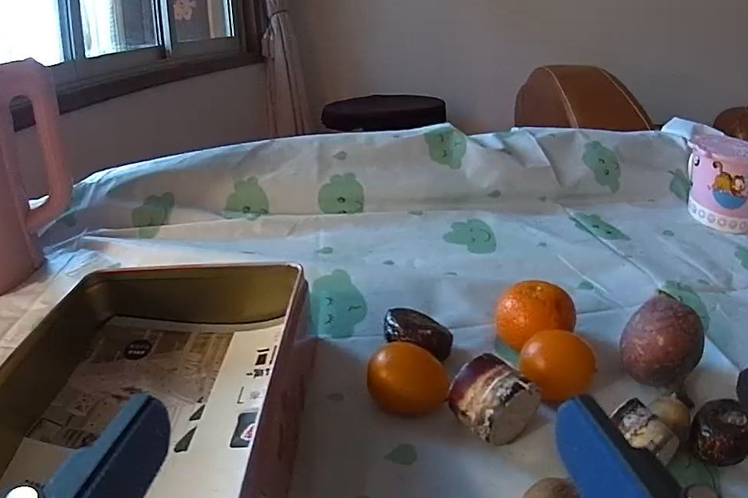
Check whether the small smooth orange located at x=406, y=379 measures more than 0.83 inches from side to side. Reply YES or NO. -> YES.
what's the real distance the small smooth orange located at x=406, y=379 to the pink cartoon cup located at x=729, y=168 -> 15.6 inches.
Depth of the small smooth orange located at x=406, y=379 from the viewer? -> 8.1 inches.
